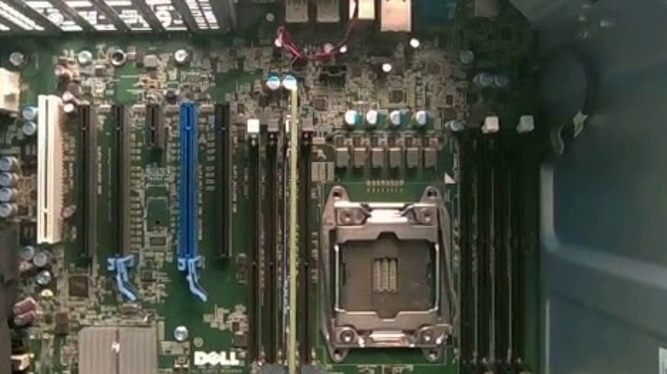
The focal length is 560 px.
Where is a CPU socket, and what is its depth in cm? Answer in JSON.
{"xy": [387, 296], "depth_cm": 33.0}
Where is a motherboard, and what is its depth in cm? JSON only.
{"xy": [204, 178], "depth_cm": 33.6}
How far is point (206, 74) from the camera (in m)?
0.338
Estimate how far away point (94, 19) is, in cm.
30.8
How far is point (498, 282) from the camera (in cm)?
32.9
